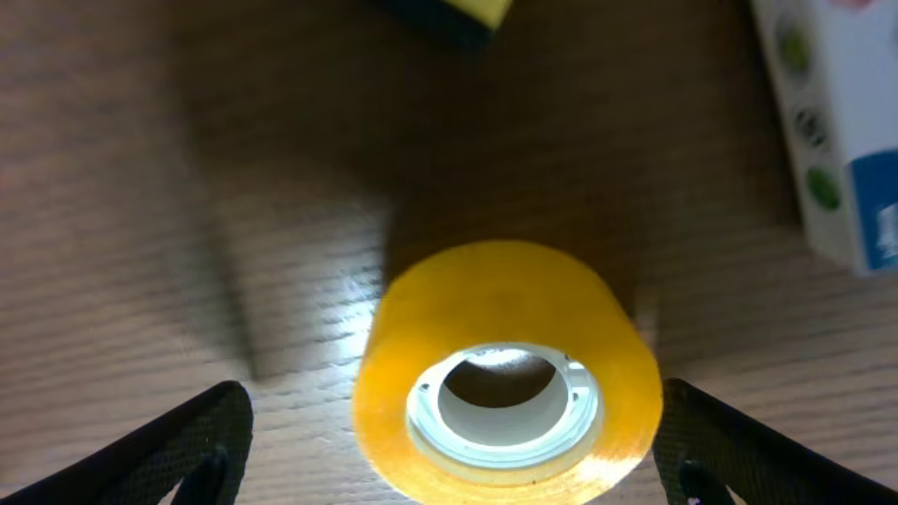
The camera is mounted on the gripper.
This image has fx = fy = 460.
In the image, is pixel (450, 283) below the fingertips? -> No.
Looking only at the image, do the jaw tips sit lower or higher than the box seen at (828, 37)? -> The jaw tips are lower in the image.
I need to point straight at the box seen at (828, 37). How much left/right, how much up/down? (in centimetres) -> I'd say 5.0 cm to the right and 7.2 cm up.
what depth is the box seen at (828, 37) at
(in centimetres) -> About 5.8 cm from the camera.
